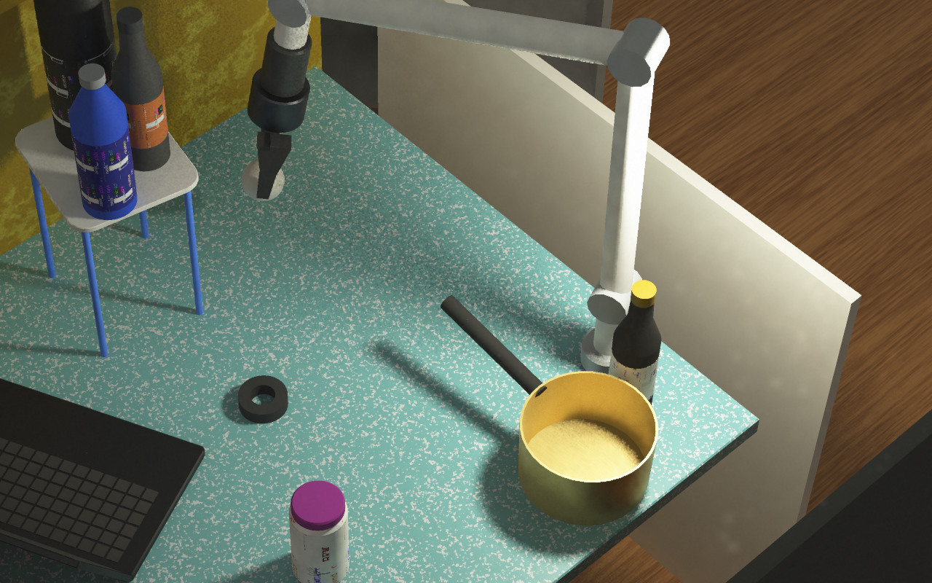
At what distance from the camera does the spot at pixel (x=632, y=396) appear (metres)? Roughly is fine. 2.7
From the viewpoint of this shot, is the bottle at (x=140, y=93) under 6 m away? yes
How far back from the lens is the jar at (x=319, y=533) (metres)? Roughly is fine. 2.5
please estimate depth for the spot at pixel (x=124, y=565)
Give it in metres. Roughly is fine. 2.6
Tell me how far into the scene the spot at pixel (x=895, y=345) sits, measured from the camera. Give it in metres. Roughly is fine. 3.8
